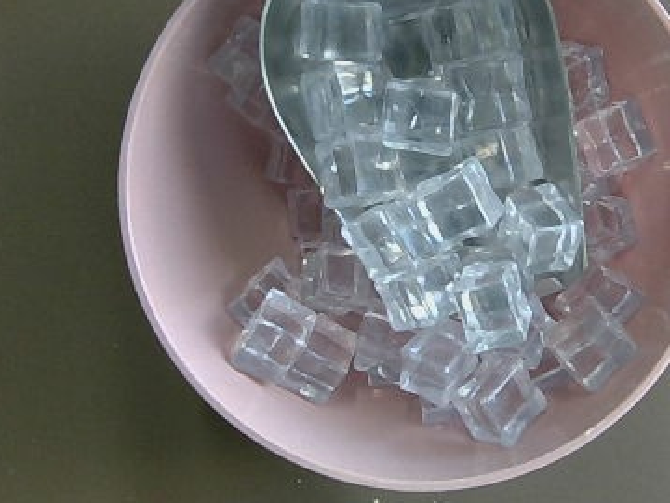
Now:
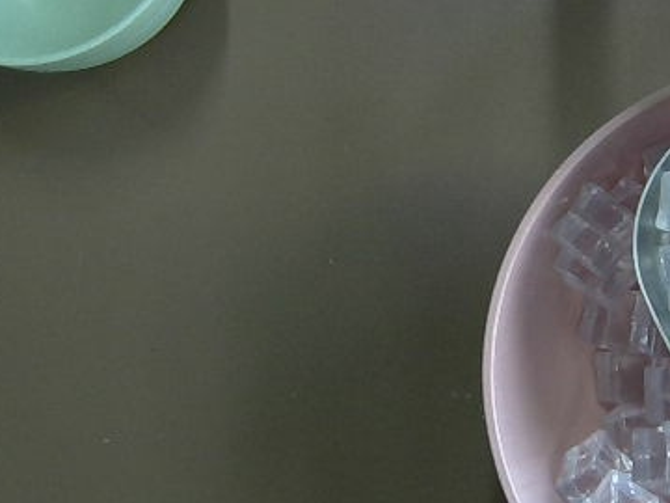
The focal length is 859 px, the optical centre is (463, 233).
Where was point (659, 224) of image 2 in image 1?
[301, 51]
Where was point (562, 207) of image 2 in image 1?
[217, 40]
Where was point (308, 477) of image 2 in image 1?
[15, 321]
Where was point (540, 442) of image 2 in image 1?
[214, 271]
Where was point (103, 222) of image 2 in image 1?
out of view
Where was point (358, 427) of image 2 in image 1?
[64, 271]
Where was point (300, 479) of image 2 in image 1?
[8, 323]
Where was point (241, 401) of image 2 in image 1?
out of view
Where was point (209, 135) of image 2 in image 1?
out of view
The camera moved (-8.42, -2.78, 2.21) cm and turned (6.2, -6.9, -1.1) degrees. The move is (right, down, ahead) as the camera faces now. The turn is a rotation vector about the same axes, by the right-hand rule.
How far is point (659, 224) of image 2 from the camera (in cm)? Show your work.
In image 1: (301, 51)
Lens distortion: small
With the camera's turn undone = (301, 51) rotated by (-6.2, 6.9, 1.1) degrees = (411, 146)
Disparity in x = 411 - 659 = -248 px
Pixels from centre = 411 - 463 = -52 px
Depth = (focal length × move right - pixels from centre × move ahead) / disparity = (859 × (-8.42) - (-52) × 2.21) / (-248) = (-7232.78 - (-114.92)) / (-248) = -7117.86 / (-248) = 28.7 cm
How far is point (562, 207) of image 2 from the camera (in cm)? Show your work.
In image 1: (217, 40)
Lens distortion: small
With the camera's turn undone = (217, 40) rotated by (-6.2, 6.9, 1.1) degrees = (332, 136)
Disparity in x = 332 - 562 = -230 px
Pixels from centre = 332 - 463 = -131 px
Depth = (focal length × move right - pixels from centre × move ahead) / disparity = (859 × (-8.42) - (-131) × 2.21) / (-230) = (-7232.78 - (-289.51)) / (-230) = -6943.27 / (-230) = 30.2 cm
